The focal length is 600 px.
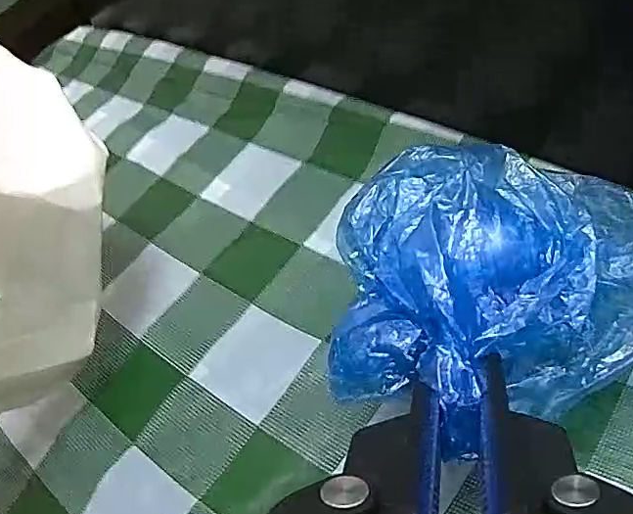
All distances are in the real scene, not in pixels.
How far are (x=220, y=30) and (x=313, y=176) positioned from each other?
4.08 inches

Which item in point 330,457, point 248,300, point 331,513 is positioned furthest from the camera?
point 248,300

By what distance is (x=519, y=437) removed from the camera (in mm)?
88

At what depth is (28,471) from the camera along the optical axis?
0.586 ft

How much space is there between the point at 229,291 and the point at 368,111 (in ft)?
0.299

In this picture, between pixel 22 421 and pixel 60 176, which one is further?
pixel 22 421

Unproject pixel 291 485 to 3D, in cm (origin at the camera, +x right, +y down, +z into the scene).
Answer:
(-0.9, 6.1, 15.4)

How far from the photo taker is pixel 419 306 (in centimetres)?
11.6

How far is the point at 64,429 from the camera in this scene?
185 millimetres

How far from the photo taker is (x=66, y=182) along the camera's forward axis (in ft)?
0.524

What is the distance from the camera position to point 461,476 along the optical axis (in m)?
0.144

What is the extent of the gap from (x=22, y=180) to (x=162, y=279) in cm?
7.6

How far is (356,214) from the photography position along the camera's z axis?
13.5 cm

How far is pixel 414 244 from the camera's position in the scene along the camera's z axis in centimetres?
12.1

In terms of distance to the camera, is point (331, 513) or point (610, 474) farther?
point (610, 474)

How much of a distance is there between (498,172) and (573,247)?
0.024m

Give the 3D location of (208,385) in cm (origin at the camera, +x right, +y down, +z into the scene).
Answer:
(-3.4, 3.9, 18.1)

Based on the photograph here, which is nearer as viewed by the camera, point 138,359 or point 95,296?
point 95,296

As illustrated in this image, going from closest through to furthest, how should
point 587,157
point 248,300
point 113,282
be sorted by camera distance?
1. point 587,157
2. point 248,300
3. point 113,282

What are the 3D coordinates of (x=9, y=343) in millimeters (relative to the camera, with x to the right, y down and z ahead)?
(-89, 24, 154)

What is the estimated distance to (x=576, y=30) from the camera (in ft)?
0.484

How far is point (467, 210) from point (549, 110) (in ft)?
0.259

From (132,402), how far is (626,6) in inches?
7.33
